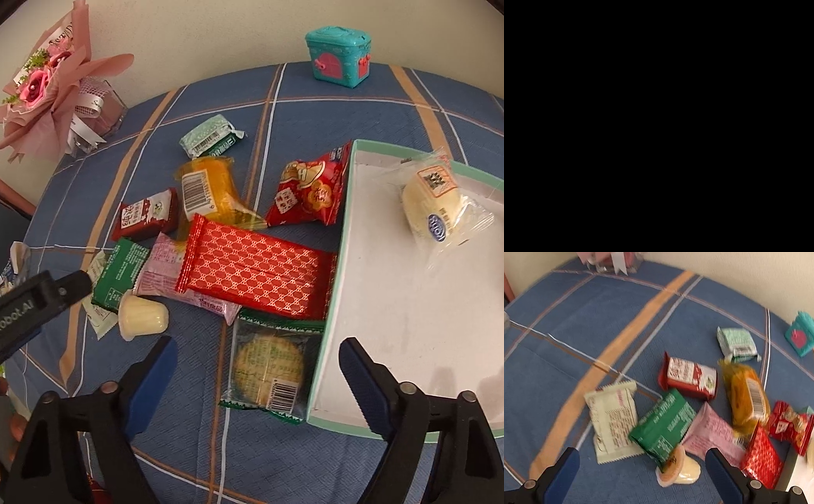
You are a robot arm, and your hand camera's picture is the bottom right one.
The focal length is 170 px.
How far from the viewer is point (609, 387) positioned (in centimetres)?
19.2

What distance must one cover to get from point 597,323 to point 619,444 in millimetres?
202

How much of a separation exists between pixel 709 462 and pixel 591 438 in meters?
0.139

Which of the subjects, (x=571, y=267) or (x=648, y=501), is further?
(x=571, y=267)

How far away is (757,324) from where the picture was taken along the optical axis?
315 mm

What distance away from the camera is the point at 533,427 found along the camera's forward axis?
0.555ft

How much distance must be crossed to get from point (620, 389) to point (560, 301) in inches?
10.65

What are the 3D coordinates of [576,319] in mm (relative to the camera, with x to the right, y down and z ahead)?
(-144, -112, 266)

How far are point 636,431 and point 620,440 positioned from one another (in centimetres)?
2.8

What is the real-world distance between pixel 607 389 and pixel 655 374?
2.65 inches

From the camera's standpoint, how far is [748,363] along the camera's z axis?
256mm

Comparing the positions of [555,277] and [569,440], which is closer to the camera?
[569,440]

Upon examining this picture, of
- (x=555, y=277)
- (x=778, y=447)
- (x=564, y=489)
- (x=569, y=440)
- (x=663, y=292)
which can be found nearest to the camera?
(x=564, y=489)

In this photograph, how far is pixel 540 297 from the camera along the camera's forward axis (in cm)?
30.5

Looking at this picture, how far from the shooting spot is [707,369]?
0.694ft

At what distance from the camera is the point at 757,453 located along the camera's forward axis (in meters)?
0.151

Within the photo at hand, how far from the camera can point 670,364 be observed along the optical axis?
0.681 feet

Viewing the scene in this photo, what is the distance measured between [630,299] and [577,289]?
138 millimetres

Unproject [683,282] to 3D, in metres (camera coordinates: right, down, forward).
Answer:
(0.064, -0.231, 0.356)

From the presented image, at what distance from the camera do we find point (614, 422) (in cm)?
17.2

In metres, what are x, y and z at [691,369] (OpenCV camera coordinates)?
(0.041, -0.011, 0.209)

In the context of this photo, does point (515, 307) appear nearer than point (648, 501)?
No

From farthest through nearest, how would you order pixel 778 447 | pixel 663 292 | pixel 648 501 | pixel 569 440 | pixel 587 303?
pixel 663 292 → pixel 587 303 → pixel 778 447 → pixel 569 440 → pixel 648 501
